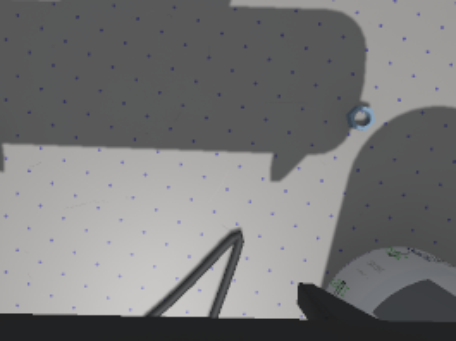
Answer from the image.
The forward offset of the nut from the gripper's fingertips along the tool axis is 5.9 centimeters.
Lining my fingers up with the nut takes a sideways move of 9.9 centimeters right.
In the gripper's frame, the nut sits relative to its pointing line, up or down, at 5.3 centimeters up.
